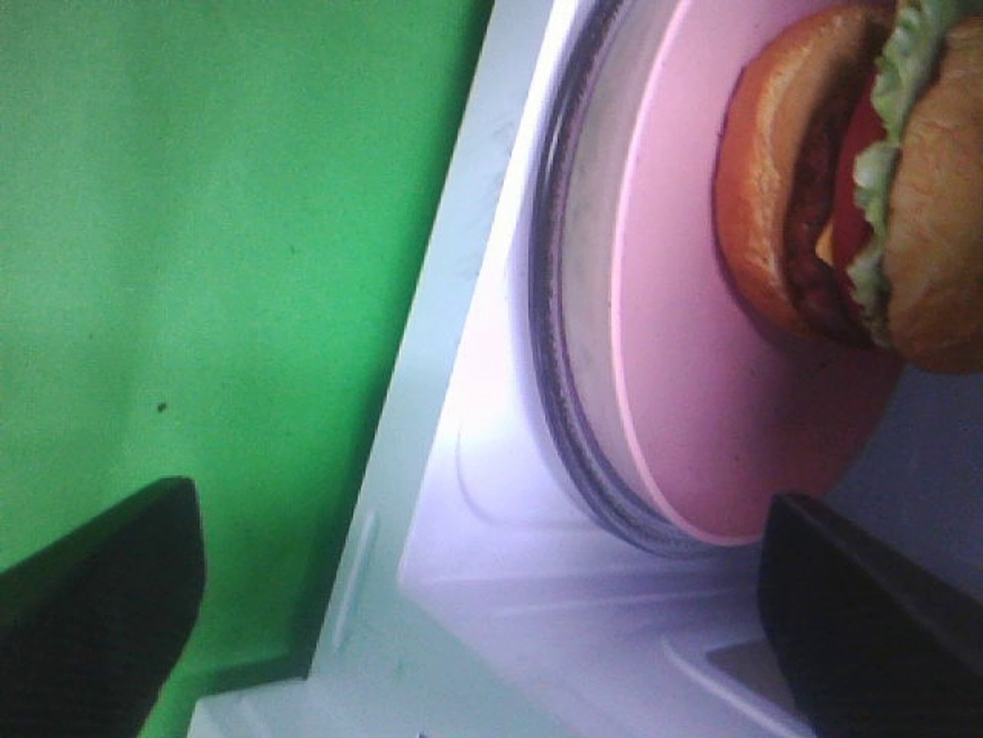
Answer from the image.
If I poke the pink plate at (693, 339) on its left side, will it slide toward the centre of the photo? no
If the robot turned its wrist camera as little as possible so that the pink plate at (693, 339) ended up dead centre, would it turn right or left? right
